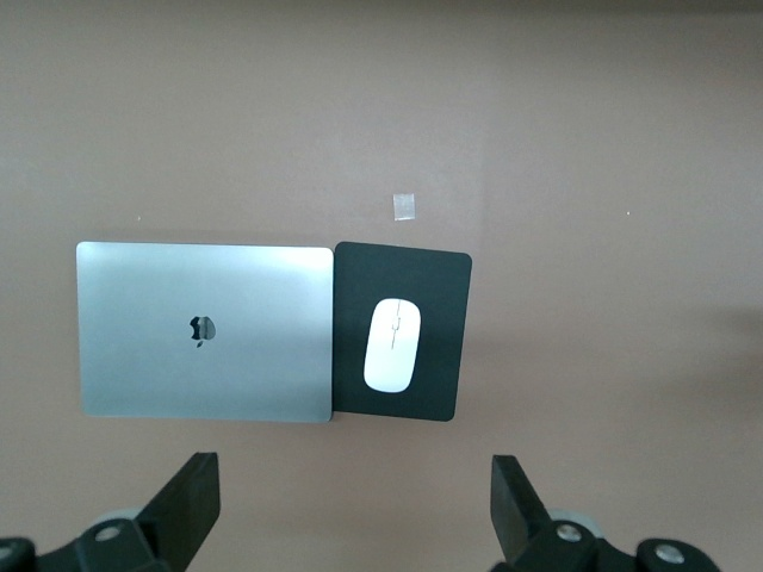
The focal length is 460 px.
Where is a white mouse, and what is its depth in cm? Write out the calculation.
Location: (396, 322)
Edges: (386, 391), (399, 299)
Apparent span = √((399 − 386)² + (391 − 299)²) = 93 px
True span ≈ 10.9 cm
Distance = focal length × true span ÷ apparent span = 460 × 10.9 ÷ 93 = 53.9 cm
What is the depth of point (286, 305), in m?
0.538
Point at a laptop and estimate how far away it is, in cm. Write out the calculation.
Location: (197, 330)
Edges: (79, 329), (332, 335)
Apparent span = √((332 − 79)² + (335 − 329)²) = 253 px
True span ≈ 29.9 cm
Distance = focal length × true span ÷ apparent span = 460 × 29.9 ÷ 253 = 54.4 cm
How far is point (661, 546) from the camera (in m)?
0.098
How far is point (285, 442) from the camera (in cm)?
56.7
